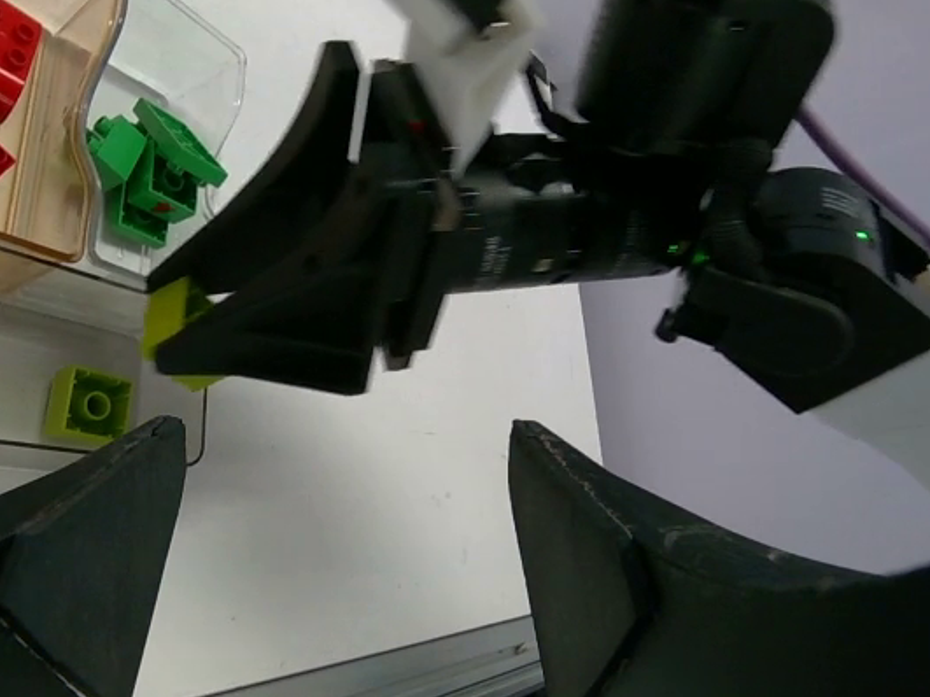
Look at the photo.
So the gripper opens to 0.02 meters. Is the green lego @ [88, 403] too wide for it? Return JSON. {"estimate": true}
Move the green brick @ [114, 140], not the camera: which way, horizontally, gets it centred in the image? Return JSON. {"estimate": "right"}
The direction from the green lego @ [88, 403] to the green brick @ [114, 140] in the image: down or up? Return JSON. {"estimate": "up"}
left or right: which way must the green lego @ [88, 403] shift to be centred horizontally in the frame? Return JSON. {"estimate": "right"}
